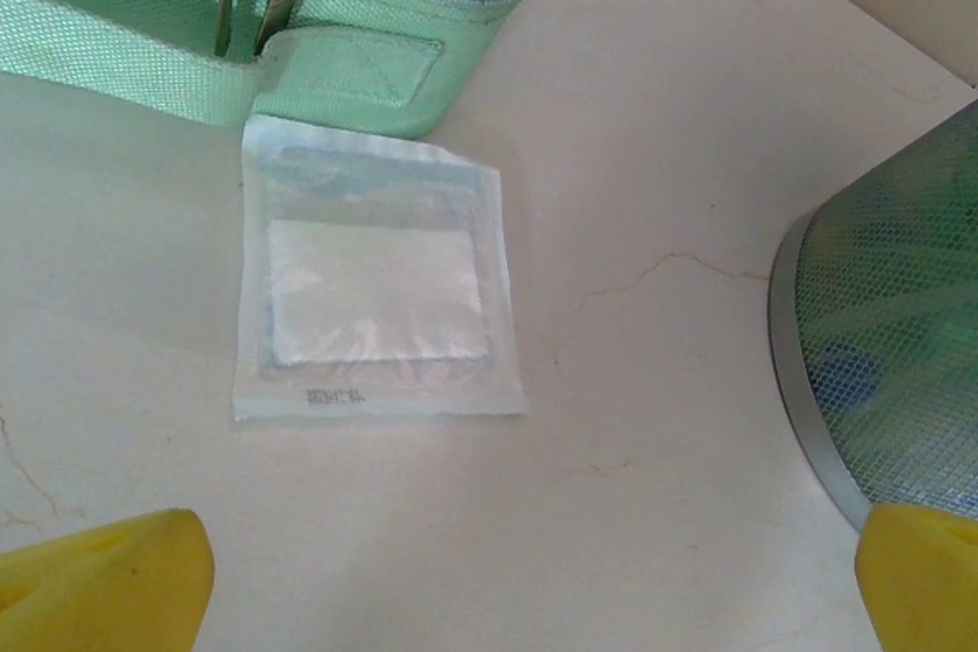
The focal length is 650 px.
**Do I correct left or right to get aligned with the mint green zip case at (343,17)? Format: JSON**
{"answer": "left"}

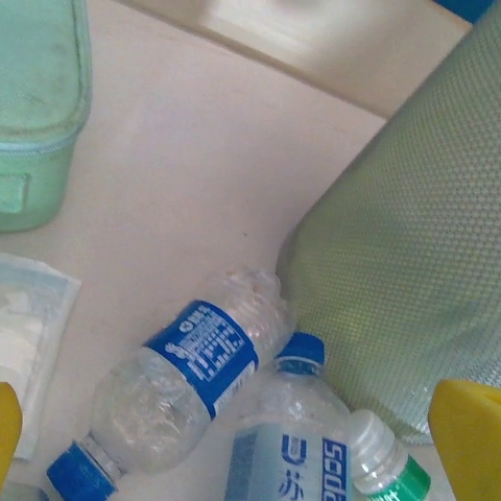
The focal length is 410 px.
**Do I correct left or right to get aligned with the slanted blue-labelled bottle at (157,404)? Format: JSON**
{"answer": "left"}

